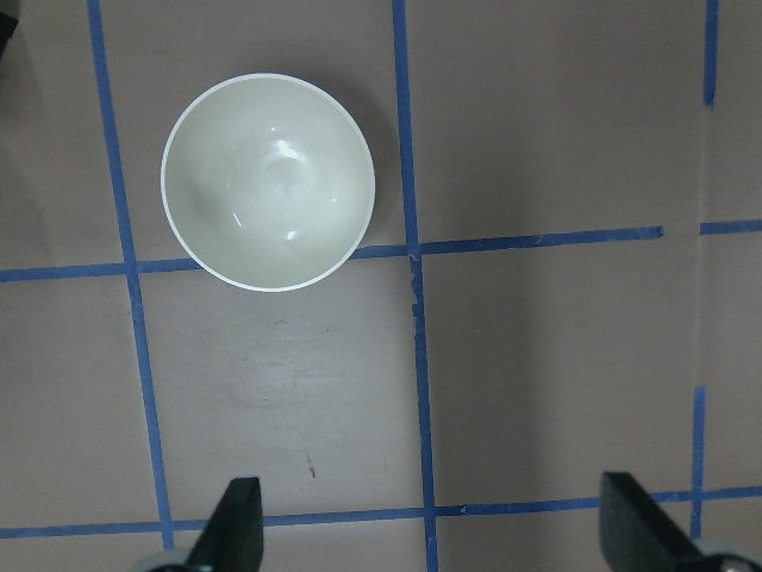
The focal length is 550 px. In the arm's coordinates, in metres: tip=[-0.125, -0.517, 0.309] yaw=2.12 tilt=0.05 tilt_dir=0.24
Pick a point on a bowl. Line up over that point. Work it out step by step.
Bowl: at (268, 179)
Where the gripper would land: (404, 299)
Error right in the image ≈ -0.111 m
Error up in the image ≈ 0.102 m
Image right, in the arm's axes = (cos(yaw), sin(yaw)) = (cos(2.12), sin(2.12)) = (-0.522, 0.853)
Image up, in the arm's axes = (-sin(yaw), cos(yaw)) = (-0.853, -0.522)
Move = error right × image right + error up × image up = -0.111 × (-0.522, 0.853) + 0.102 × (-0.853, -0.522) = (-0.029, -0.148) m
New position = tip + move = (-0.125, -0.517) + (-0.029, -0.148) = (-0.154, -0.665) m
Distance to move = √((-0.029)² + (-0.148)²) = 0.151 m
Already lined up (within 0.02 m)? 0.151 ≥ 0.02, so no
